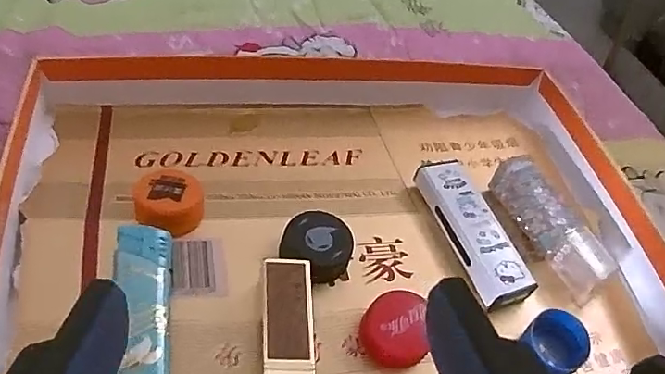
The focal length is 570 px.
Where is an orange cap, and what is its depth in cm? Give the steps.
Location: (166, 196)
Edge pixels: (133, 203), (203, 203)
Apparent size = 203 - 133 = 70 px
Physical size ≈ 2.9 cm
Distance = focal length * physical size / apparent size = 570 * 2.9 / 70 = 23.6 cm
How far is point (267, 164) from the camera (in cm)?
27.8
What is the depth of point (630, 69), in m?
1.372
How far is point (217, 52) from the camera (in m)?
0.356
